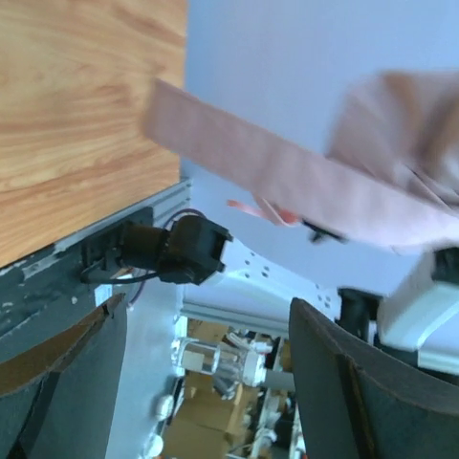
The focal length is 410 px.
(1) distance from camera to the thin pink strap at x=343, y=201? No need to be exact.
Solution: I'd estimate 23 cm.
(2) How big is the sideways gap from the hand to the thin pink strap at x=343, y=201, and which way? No need to be exact.
Solution: Approximately 8 cm to the right.
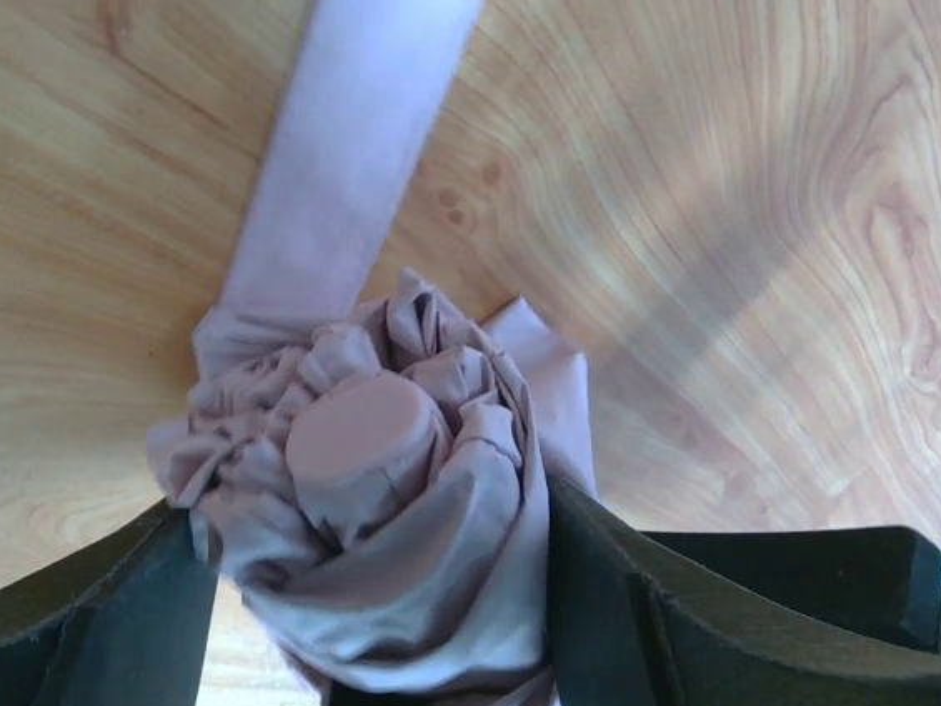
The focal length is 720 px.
(3) distance from camera to the thin pink strap at x=375, y=69? No need to be exact.
Solution: I'd estimate 12 cm.
